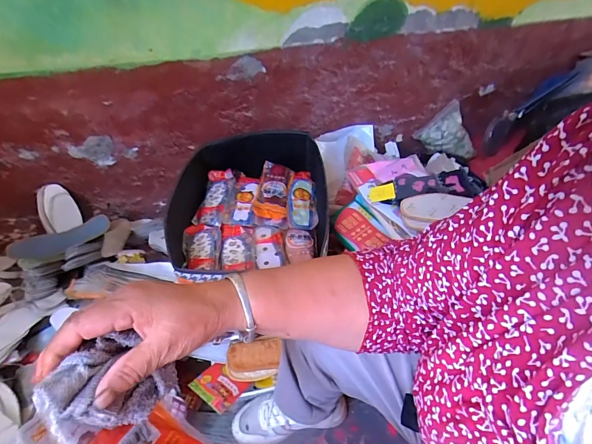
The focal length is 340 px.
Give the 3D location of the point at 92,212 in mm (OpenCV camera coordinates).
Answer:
(-660, -30, 1094)

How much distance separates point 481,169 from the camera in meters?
1.518

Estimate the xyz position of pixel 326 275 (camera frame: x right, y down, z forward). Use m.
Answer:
(0.030, 0.053, 0.333)

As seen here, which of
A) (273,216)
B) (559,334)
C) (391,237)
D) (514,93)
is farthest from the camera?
(514,93)

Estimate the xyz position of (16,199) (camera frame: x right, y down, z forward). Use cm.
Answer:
(-81.6, -6.5, 98.4)

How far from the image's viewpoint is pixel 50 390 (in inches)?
8.48

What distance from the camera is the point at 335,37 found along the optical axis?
1.005 metres

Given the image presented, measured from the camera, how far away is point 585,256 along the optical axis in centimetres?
17.8

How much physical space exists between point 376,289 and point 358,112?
1.016 metres

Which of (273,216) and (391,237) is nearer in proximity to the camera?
(391,237)

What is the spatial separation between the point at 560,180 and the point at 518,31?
4.669 feet

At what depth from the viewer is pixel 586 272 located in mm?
177

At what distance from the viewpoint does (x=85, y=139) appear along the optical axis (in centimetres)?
94.5

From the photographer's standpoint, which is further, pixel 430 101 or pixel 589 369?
pixel 430 101

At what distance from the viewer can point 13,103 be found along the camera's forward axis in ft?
2.663

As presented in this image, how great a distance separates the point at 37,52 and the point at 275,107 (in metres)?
0.628

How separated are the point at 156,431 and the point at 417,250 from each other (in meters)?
0.274

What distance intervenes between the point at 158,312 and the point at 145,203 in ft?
3.208

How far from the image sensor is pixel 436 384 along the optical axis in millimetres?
279

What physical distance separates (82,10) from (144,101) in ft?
0.770

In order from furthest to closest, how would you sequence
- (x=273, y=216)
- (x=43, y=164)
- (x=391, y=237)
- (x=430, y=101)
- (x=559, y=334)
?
(x=430, y=101)
(x=43, y=164)
(x=273, y=216)
(x=391, y=237)
(x=559, y=334)

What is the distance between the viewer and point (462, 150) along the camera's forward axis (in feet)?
4.640
